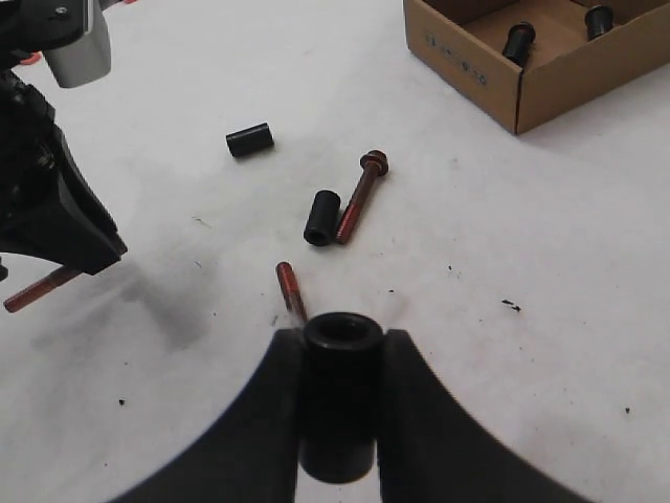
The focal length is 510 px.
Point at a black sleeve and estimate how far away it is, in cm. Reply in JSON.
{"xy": [341, 394], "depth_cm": 10.3}
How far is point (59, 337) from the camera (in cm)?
31.0
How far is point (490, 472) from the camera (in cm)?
6.7
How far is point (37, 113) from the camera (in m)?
0.242
